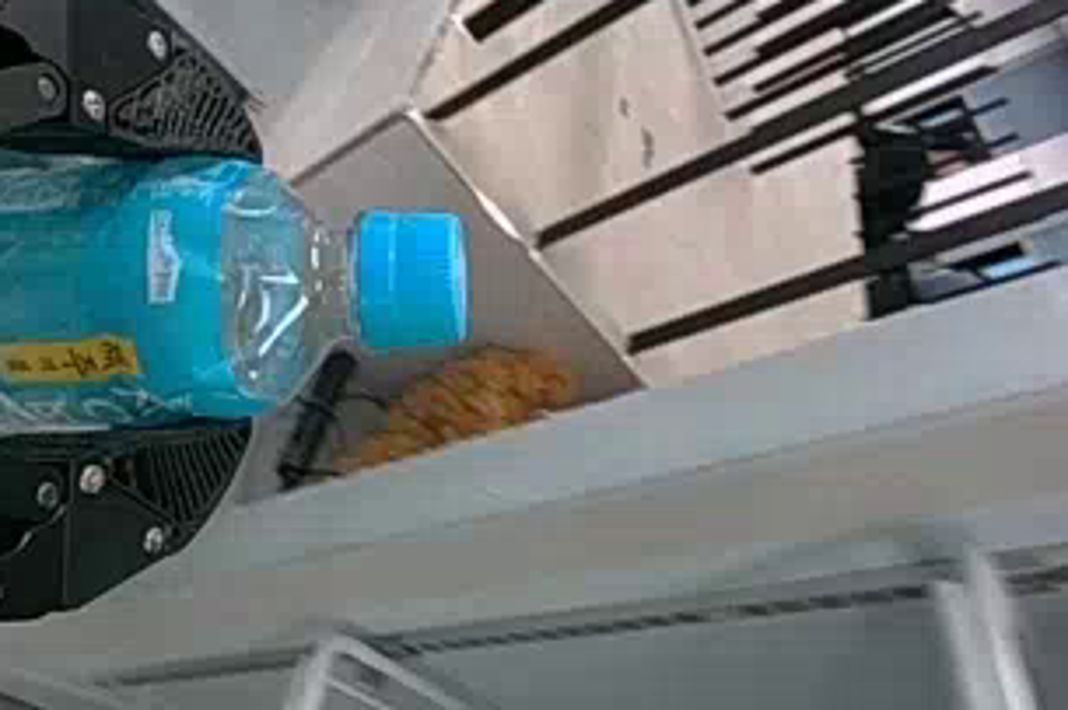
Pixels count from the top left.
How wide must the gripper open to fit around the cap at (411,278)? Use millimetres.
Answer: 26 mm
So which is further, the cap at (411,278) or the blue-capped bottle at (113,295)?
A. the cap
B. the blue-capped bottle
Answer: A
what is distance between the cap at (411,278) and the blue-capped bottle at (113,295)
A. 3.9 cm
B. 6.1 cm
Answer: B
